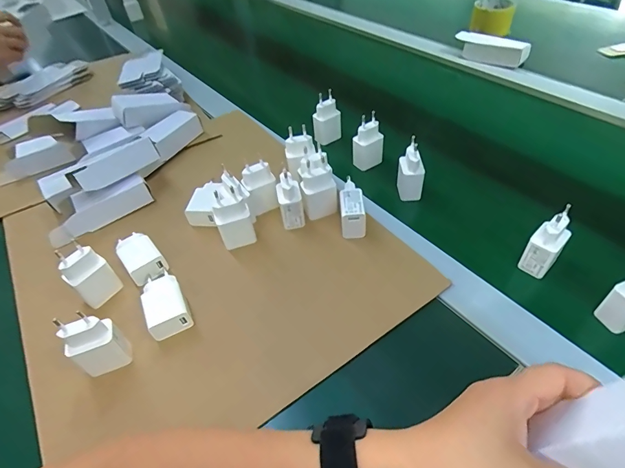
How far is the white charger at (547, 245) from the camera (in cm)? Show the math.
Edges: (570, 204), (526, 273)
Actual size ~ 8.4 cm
Apparent size = sqrt((570 - 526)**2 + (273 - 204)**2) = 82 px
Focal length ~ 380 px
Depth = focal length * actual size / apparent size = 380 * 8.4 / 82 = 38.9 cm
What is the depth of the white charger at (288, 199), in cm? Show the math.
Edges: (284, 167), (297, 228)
Actual size ~ 7.4 cm
Apparent size = sqrt((297 - 284)**2 + (228 - 167)**2) = 62 px
Depth = focal length * actual size / apparent size = 380 * 7.4 / 62 = 45.4 cm
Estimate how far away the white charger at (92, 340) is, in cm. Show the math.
Edges: (79, 311), (102, 374)
Actual size ~ 6.1 cm
Apparent size = sqrt((102 - 79)**2 + (374 - 311)**2) = 67 px
Depth = focal length * actual size / apparent size = 380 * 6.1 / 67 = 34.6 cm
